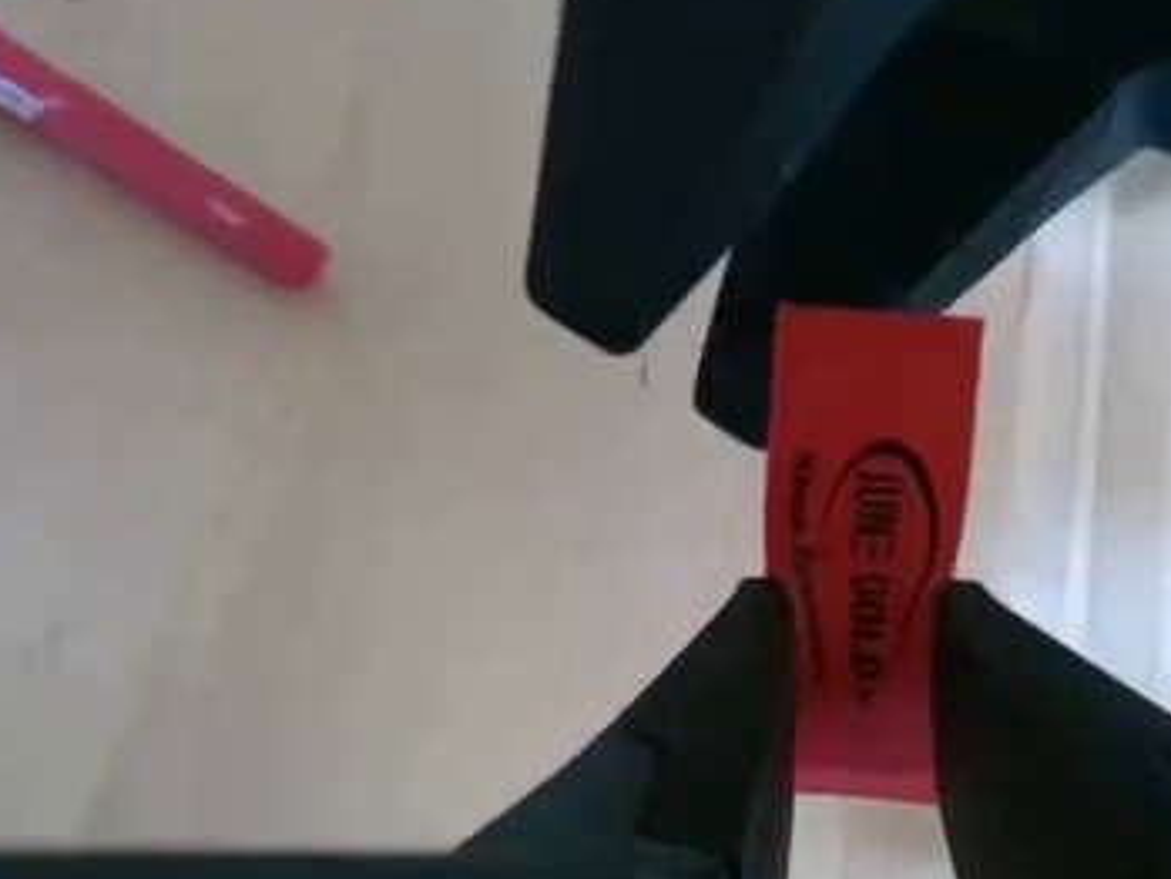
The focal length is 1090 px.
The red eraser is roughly 1.9 cm across.
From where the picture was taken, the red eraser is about 11.1 cm away.
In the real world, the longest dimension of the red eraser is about 4.9 cm.
